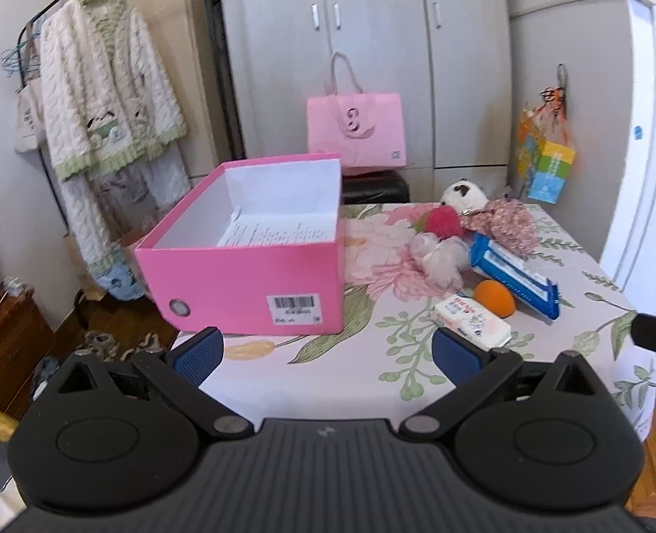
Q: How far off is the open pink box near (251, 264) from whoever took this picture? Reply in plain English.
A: Estimated at 279 mm.
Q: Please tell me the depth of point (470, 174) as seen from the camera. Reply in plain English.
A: It's about 1185 mm away.
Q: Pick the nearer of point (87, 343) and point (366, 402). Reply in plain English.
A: Point (366, 402) is closer.
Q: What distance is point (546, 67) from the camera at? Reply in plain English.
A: 739 mm from the camera.
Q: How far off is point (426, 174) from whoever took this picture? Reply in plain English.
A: Estimated at 1185 mm.
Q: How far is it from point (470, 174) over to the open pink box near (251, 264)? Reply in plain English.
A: 1167 mm or so.
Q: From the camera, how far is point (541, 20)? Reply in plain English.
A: Close to 668 mm.
